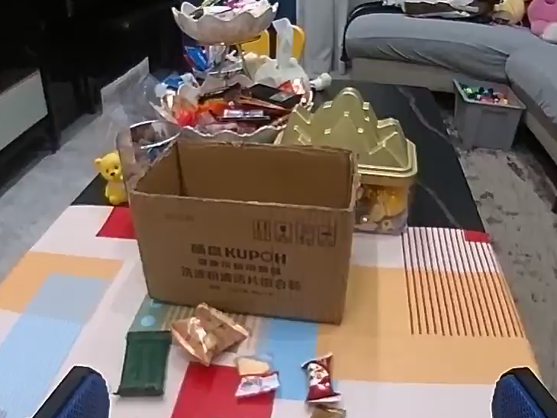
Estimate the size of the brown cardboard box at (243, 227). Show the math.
Real size ≈ 23.2 cm
Endpoints: (132, 216), (352, 238)
Size in pixels = sqrt((352 - 132)^2 + (238 - 216)^2) = 221 px
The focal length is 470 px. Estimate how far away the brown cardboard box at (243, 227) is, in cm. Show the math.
Depth = focal length * real size / size in pixels = 470 * 23.2 / 221 = 49.3 cm
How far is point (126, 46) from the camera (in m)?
2.038
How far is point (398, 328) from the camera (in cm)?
52.4
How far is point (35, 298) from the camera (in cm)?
55.3
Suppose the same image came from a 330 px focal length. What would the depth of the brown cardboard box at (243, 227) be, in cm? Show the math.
Depth = focal length * real size / size in pixels = 330 * 23.2 / 221 = 34.6 cm
